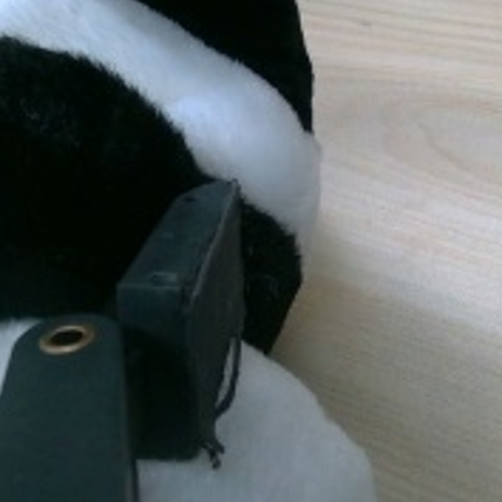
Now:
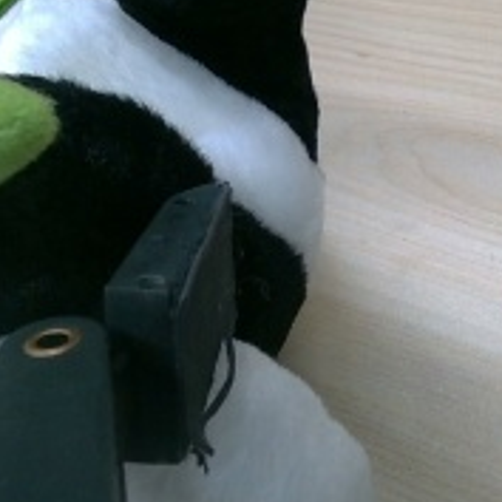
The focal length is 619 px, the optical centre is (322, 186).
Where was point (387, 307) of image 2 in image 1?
[393, 292]
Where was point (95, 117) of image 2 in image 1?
[36, 76]
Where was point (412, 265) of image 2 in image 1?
[421, 245]
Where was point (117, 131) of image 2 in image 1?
[63, 92]
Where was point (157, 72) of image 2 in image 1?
[124, 31]
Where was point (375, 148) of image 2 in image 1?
[379, 121]
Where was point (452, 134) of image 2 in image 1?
[462, 104]
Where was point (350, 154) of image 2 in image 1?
[353, 129]
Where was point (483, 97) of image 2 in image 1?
[495, 64]
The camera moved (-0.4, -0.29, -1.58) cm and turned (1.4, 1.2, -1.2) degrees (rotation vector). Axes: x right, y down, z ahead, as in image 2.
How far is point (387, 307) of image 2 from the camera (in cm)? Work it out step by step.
In image 1: (393, 292)
Lens distortion: small
Without the rotation = (393, 292) rotated by (-1.4, -1.2, 1.2) degrees = (378, 309)
Parallax in x = 378 - 387 = -9 px, too small to triangulate
Estimated depth ≈ 19.4 cm
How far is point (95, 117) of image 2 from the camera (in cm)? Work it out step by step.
In image 1: (36, 76)
Lens distortion: small
Without the rotation = (36, 76) rotated by (-1.4, -1.2, 1.2) degrees = (24, 84)
Parallax in x = 24 - 95 = -71 px
Pixels from centre = 24 - 322 = -298 px
Depth = (focal length × move right - pixels from centre × move ahead) / parallax = (619 × (-0.4) - (-298) × (-1.58)) / (-71) = (-247.6 - 470.84) / (-71) = -718.44 / (-71) = 10.1 cm
